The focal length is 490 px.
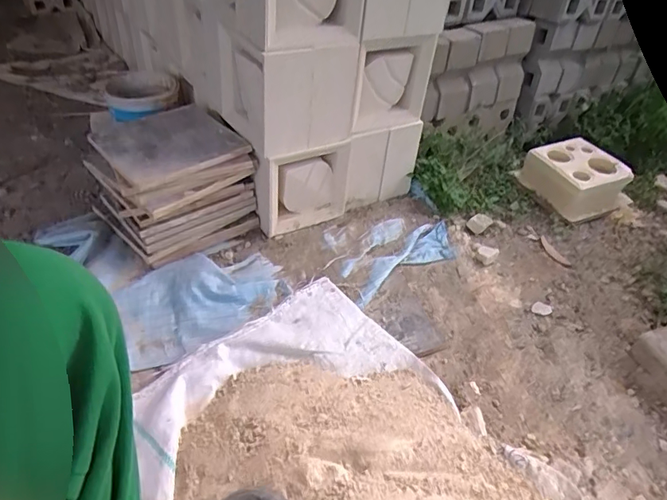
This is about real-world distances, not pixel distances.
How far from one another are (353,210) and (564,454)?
67.6cm

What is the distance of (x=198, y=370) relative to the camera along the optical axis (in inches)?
31.62

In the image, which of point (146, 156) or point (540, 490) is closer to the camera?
point (540, 490)

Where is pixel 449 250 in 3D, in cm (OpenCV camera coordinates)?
(26.5, 0.1, 112.0)

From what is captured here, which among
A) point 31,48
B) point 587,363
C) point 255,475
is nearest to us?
point 255,475

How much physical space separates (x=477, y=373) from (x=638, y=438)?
0.260 m

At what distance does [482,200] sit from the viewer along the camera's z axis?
129.7 cm

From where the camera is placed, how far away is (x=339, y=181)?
1.130m

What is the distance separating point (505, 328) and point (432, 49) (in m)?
0.627

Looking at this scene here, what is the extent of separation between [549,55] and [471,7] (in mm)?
291

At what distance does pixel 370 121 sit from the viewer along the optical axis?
1.104 meters

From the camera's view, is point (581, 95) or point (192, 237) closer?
point (192, 237)

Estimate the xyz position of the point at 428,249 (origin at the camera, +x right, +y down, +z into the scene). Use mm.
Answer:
(216, -1, 1108)

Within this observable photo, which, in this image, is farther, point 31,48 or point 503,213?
point 31,48

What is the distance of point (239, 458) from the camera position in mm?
681

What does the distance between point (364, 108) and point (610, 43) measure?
0.910 m

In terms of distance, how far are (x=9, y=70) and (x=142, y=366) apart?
1.125 meters

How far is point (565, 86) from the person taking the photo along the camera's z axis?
1.480 meters

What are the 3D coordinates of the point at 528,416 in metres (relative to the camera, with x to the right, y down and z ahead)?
(0.323, 0.276, 0.808)

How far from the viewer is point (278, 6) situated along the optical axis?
3.082ft

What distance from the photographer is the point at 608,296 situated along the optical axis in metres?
1.047

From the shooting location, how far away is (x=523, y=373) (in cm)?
87.3

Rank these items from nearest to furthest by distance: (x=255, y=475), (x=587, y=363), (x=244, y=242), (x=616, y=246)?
(x=255, y=475), (x=587, y=363), (x=244, y=242), (x=616, y=246)
